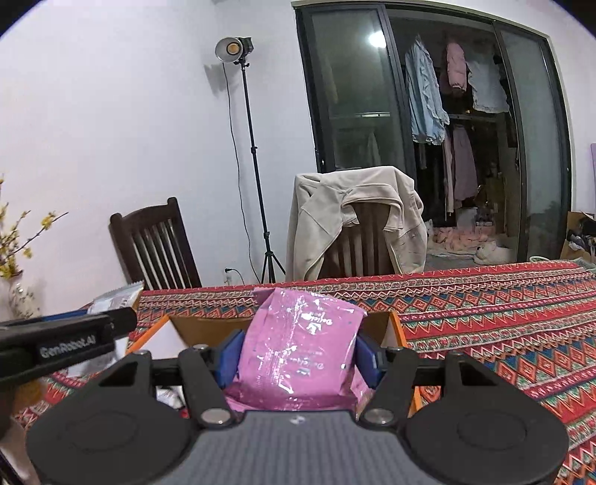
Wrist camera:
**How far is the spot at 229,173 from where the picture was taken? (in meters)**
1.624 m

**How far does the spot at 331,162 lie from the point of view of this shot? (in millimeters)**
1805 mm

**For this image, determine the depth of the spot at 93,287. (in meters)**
0.668 m

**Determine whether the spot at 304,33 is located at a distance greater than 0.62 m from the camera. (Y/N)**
Y

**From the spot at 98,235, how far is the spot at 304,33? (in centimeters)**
187.0 cm

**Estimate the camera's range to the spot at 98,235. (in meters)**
0.697 m

